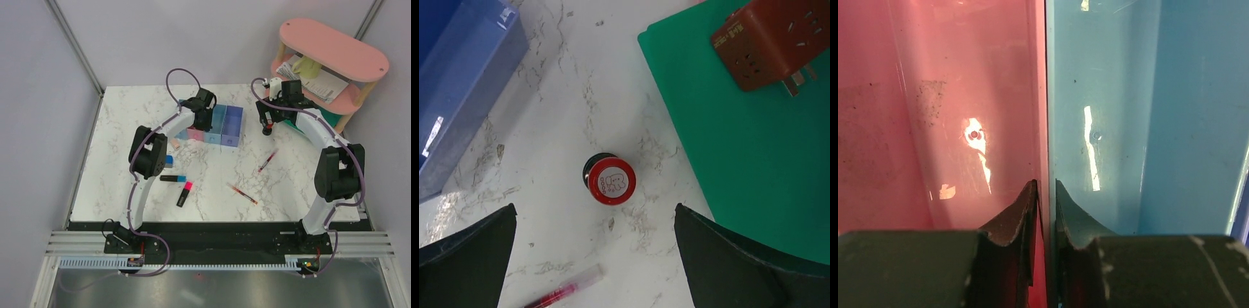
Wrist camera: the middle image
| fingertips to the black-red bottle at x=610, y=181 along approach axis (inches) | 2 |
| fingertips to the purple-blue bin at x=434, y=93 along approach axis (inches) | 6 |
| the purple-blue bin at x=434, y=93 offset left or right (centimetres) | left by 15 |
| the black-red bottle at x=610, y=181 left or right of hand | right |
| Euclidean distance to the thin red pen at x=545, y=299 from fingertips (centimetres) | 17 |
